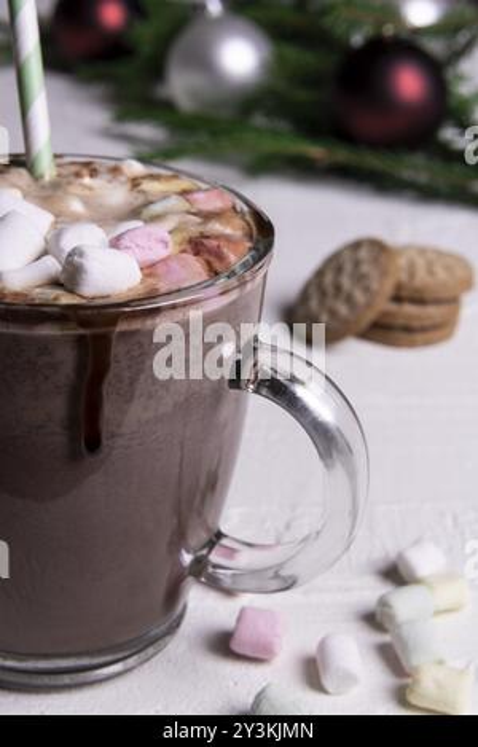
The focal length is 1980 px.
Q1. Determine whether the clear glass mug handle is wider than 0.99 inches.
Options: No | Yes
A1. Yes

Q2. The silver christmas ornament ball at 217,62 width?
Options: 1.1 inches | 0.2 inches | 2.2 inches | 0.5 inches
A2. 2.2 inches

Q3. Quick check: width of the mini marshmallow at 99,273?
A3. 0.5 inches

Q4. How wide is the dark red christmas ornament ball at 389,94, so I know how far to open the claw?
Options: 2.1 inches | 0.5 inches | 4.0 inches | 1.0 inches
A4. 2.1 inches

